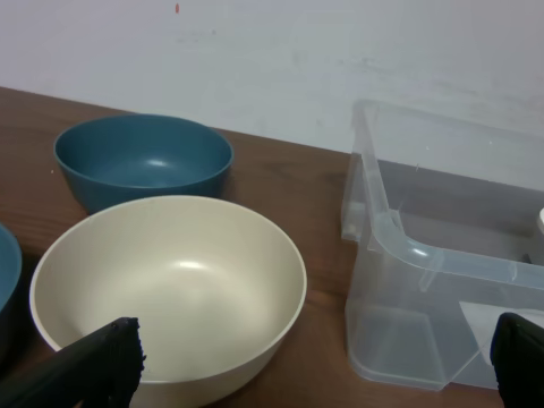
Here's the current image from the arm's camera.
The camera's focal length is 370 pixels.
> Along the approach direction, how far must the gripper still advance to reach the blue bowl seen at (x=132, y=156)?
~34.1 centimeters
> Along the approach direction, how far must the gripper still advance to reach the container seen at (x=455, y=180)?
~35.0 centimeters
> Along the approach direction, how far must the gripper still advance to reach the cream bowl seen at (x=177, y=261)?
~19.2 centimeters
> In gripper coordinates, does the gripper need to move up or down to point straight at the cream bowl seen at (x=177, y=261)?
down
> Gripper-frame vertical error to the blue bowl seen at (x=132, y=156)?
down 6.7 centimeters
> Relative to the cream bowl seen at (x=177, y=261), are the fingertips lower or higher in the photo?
lower
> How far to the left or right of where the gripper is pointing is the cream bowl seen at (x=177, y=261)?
left 11.4 centimeters
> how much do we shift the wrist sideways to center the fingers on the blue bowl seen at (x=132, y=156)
left 20.9 centimeters
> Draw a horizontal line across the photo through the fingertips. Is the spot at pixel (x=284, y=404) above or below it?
below
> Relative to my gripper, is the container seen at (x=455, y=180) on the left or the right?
right
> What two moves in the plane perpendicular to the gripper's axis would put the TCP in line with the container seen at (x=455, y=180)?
right 18.0 centimeters and down 10.0 centimeters
